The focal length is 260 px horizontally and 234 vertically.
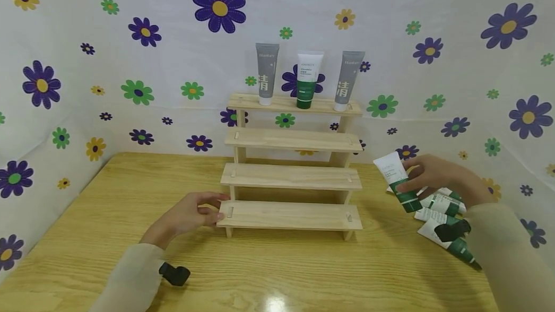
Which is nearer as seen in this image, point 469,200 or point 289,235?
point 469,200

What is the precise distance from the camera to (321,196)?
65.3 centimetres

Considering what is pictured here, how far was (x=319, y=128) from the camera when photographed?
27.40 inches

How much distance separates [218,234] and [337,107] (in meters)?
0.398

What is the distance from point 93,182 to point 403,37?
2.694ft

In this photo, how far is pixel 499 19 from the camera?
49.0cm

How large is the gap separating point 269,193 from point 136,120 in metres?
0.408

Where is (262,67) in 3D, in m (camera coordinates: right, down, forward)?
(-0.030, -0.197, 0.521)

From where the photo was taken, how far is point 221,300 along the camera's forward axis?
1.522 feet

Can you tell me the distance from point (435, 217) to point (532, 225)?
17.1 cm

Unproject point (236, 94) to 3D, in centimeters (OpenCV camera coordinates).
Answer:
(-9.5, -15.8, 60.7)

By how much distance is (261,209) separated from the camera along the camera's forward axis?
22.01 inches

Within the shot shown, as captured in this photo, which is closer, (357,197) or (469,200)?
(469,200)

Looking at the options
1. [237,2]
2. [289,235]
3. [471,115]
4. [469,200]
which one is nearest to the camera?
[469,200]

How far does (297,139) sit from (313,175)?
0.095 metres

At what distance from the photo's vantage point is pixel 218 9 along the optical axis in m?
0.488

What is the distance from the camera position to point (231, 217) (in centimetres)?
53.8

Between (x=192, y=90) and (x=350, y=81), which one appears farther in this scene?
(x=192, y=90)

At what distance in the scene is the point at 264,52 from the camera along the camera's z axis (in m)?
0.499

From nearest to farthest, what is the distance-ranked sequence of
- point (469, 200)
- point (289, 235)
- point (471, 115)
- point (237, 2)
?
1. point (469, 200)
2. point (237, 2)
3. point (289, 235)
4. point (471, 115)

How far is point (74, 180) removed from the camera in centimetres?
63.3

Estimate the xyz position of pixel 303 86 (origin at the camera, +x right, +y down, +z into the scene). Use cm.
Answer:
(5.4, -16.0, 53.2)

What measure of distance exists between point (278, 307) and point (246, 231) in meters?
0.169
